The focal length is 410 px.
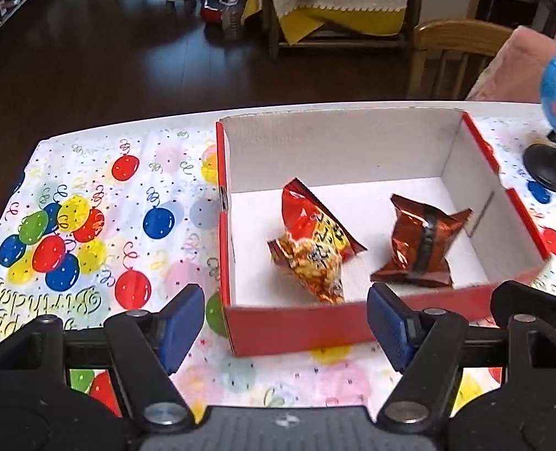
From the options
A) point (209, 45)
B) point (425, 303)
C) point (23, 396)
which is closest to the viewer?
point (23, 396)

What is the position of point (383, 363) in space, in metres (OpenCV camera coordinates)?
(0.094, 0.126, 0.351)

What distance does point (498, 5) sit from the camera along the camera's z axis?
2670 mm

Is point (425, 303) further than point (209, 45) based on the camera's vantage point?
No

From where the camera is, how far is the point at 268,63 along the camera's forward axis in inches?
80.14

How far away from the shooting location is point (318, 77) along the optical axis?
6.371ft

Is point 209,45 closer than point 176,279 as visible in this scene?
No

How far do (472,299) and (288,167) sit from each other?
0.802ft

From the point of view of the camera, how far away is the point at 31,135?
1.679m

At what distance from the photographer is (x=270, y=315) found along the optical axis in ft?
0.922

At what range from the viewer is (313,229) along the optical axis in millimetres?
353

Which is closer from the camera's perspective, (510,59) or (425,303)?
(425,303)

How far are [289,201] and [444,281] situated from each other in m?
0.175

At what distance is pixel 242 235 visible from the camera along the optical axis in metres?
0.441

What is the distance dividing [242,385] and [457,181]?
0.327m

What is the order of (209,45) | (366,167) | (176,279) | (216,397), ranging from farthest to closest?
1. (209,45)
2. (366,167)
3. (176,279)
4. (216,397)

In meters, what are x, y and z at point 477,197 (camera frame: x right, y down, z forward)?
(0.216, -0.028, 0.408)

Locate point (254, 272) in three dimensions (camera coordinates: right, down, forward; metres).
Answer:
(-0.023, 0.047, 0.412)

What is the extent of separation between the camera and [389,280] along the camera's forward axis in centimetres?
39.3

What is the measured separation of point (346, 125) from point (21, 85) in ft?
7.596

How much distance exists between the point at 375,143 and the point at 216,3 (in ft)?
7.642

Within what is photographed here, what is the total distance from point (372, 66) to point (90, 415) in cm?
219.6

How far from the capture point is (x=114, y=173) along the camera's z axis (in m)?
0.496
